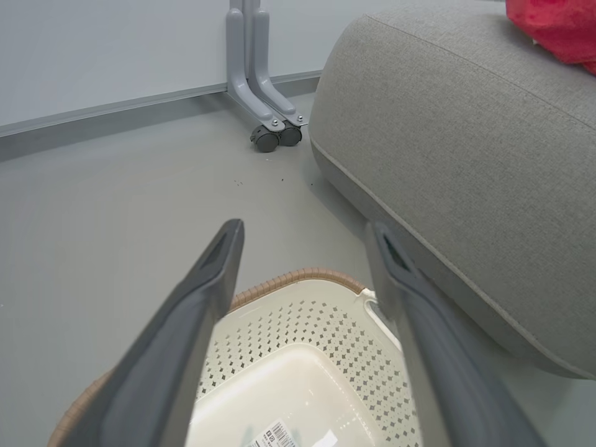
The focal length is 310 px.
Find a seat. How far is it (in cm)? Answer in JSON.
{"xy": [488, 155], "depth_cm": 32.2}
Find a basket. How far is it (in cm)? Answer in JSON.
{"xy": [326, 310], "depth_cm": 35.4}
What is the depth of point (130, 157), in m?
0.615
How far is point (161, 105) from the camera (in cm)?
74.7
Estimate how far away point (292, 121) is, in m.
0.704
